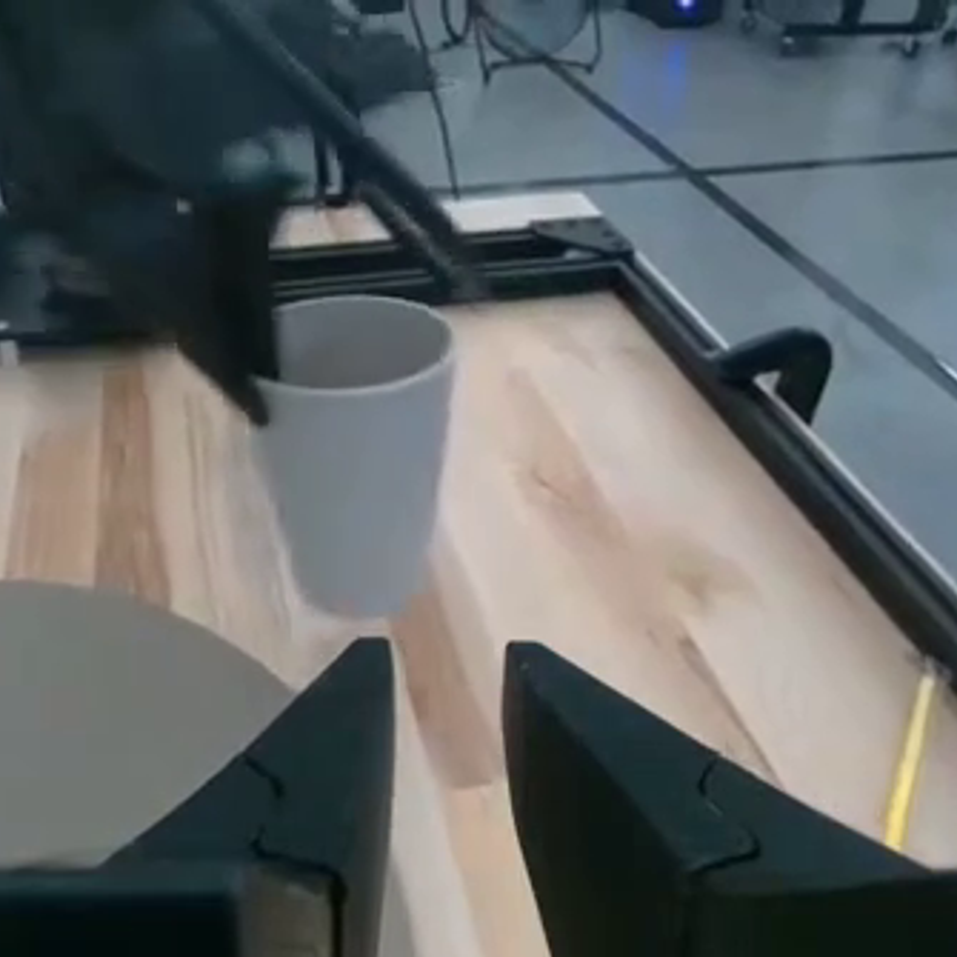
1. camera to the white paper cup at (361,461) distance pls
In centimetres, please. Leave out the unit.
33.2
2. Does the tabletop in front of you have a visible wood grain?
Yes, the tabletop shows a wood grain.
3. Sideways adjustment for the stick at (909,755)? In centimetres, please.
20.0 to the right
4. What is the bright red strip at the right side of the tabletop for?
The strip is yellow, not red; its purpose isn't clear.
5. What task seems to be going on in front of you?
Another dark gripper seems to be picking up or placing a cup above the table.
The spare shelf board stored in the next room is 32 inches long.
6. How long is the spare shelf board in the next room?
32 inches
7. Is the white paper cup at (361,461) to your left, gripper-wise? Reply YES or NO.
YES
